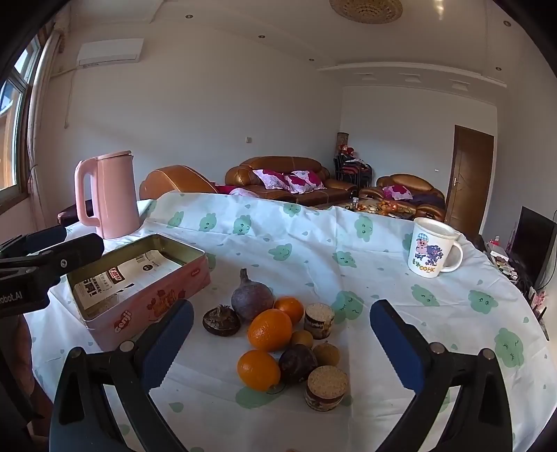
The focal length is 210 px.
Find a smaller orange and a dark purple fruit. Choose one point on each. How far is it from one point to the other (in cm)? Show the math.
Smaller orange: at (289, 305), depth ~ 22.9 cm
Dark purple fruit: at (298, 361), depth ~ 16.1 cm
Offset across the image ~ 3.3 cm
Depth offset = 22.9 - 16.1 = 6.8 cm
Distance = sqrt(offset across the image**2 + depth offset**2) = sqrt(3.3**2 + 6.8**2) = 7.6 cm
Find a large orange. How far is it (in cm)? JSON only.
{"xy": [269, 331], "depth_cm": 18.7}
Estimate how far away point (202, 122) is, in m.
2.282
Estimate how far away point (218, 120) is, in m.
2.420
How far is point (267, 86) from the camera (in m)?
2.713
